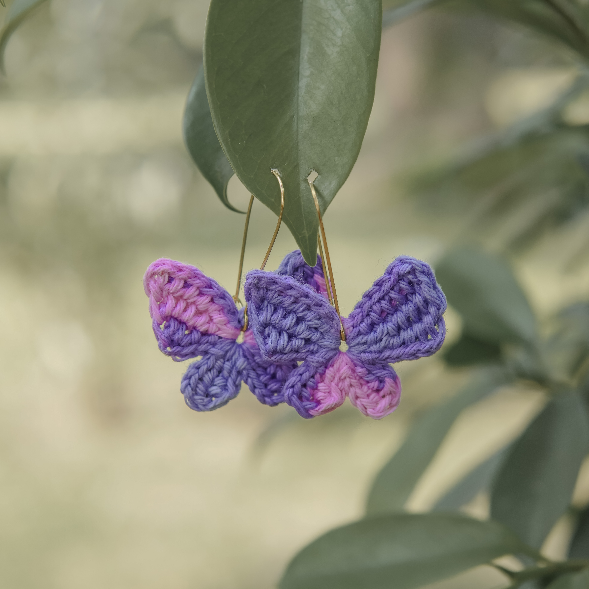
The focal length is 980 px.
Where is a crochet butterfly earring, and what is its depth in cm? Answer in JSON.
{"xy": [363, 331], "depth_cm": 22.4}
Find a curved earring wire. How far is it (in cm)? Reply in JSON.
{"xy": [328, 260], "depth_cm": 21.1}
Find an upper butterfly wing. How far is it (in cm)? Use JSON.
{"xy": [398, 316], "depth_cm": 21.8}
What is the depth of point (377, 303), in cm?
22.0
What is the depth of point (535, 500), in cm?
30.5
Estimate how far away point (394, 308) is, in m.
0.22
